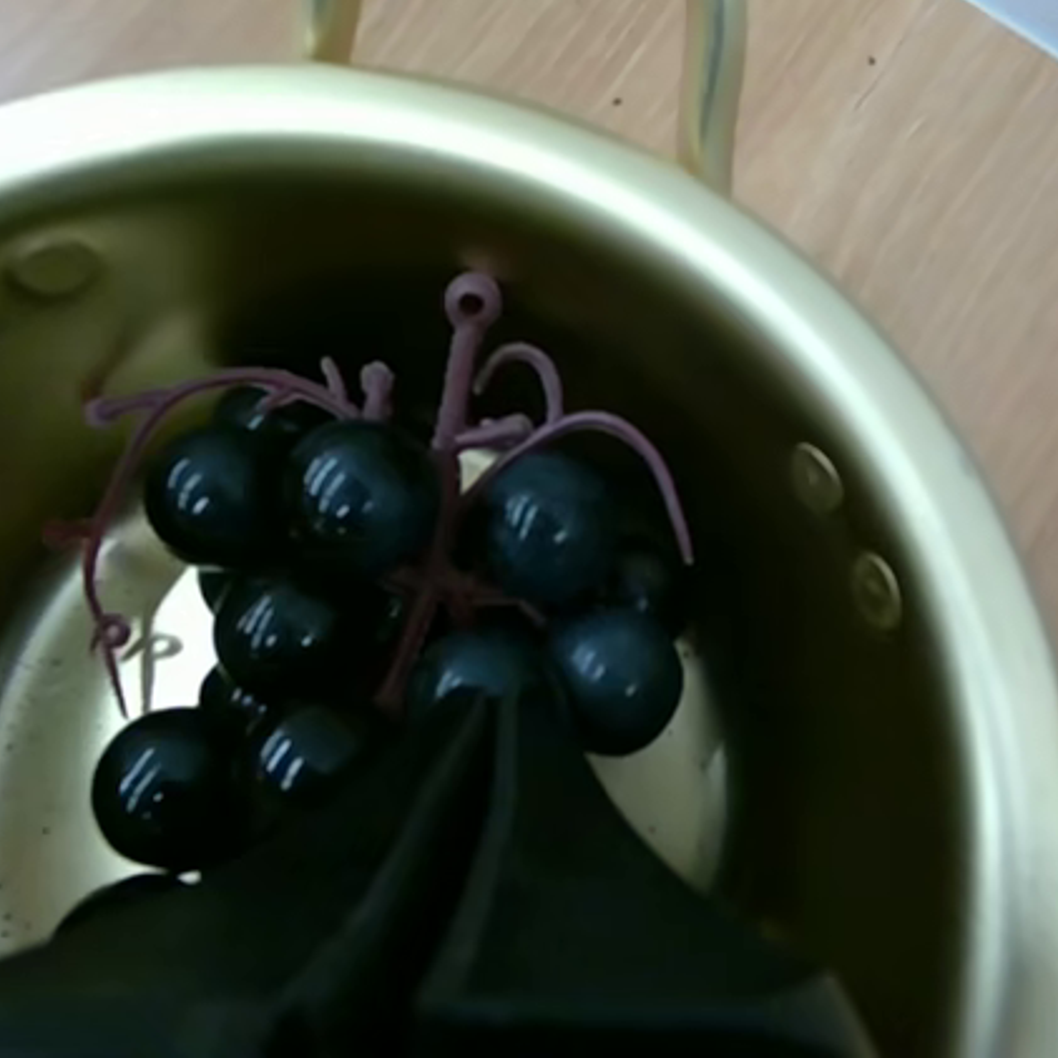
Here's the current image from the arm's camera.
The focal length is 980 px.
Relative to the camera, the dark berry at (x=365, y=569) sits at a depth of 12.7 cm.
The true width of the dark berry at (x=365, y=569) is 2.0 cm.
